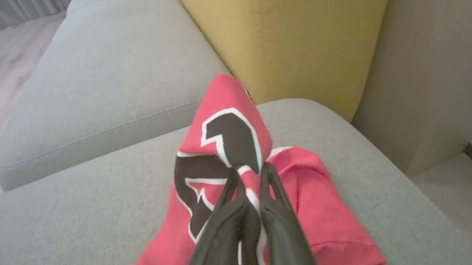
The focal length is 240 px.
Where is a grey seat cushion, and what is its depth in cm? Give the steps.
Position in the image: (128, 66)
Edge pixels: (15, 109), (206, 41)
Size in the image = sqrt((206 - 15)^2 + (109 - 41)^2) = 203 px
Physical size: about 50.4 cm
Distance from the camera = focal length * physical size / size in the image = 240 * 50.4 / 203 = 59.6 cm
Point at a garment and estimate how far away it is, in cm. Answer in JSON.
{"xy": [227, 142], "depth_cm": 9.6}
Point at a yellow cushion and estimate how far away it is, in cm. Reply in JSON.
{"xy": [285, 12], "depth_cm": 40.8}
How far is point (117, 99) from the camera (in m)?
0.508
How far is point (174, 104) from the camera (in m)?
0.505
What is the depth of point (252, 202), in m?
0.083
